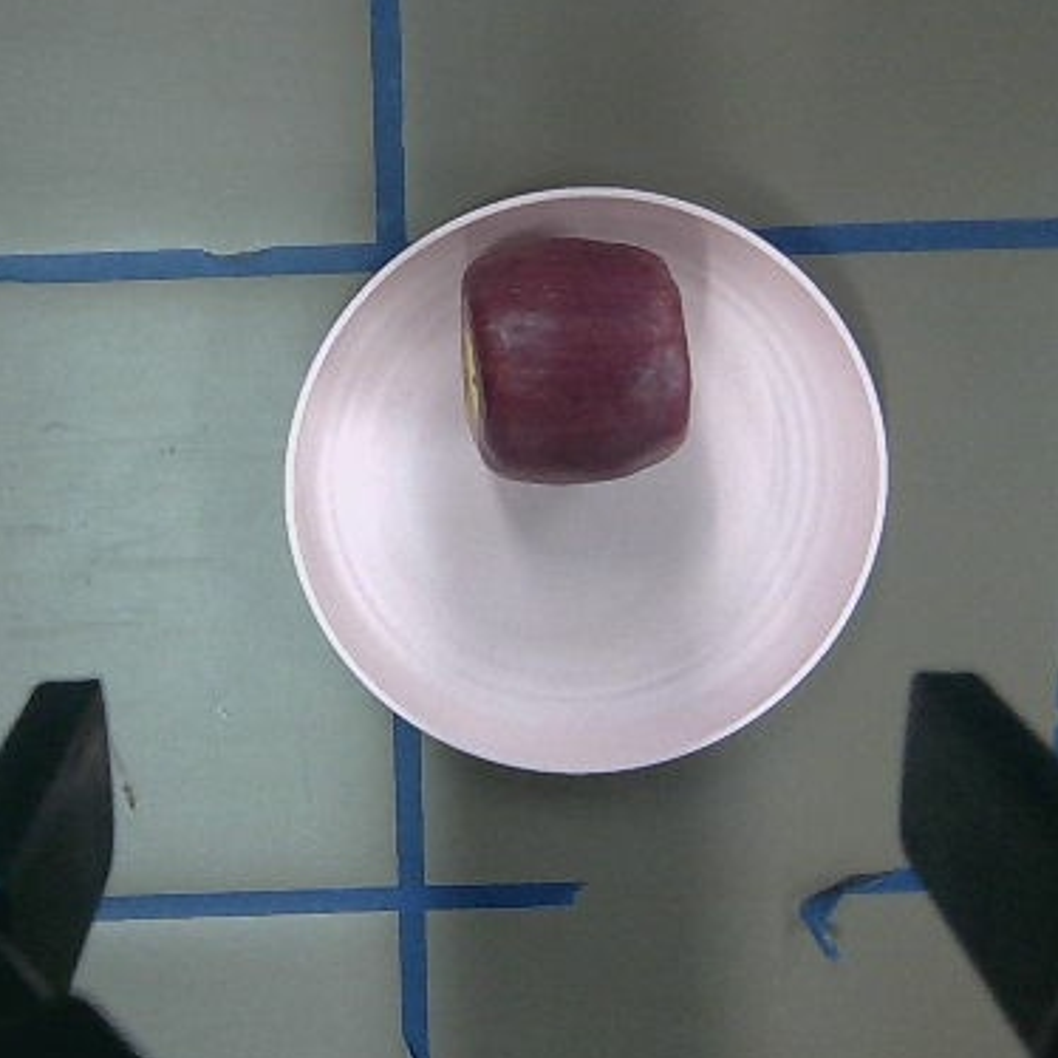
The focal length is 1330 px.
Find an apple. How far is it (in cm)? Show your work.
Pixel: (570, 323)
Endpoints: (575, 239), (575, 482)
Apparent size = 482 - 239 = 243 px
True size ~ 7.3 cm
Depth = focal length * true size / apparent size = 1330 * 7.3 / 243 = 40.0 cm
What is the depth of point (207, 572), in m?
0.47
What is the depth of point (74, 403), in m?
0.45
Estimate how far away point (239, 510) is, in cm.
46.1
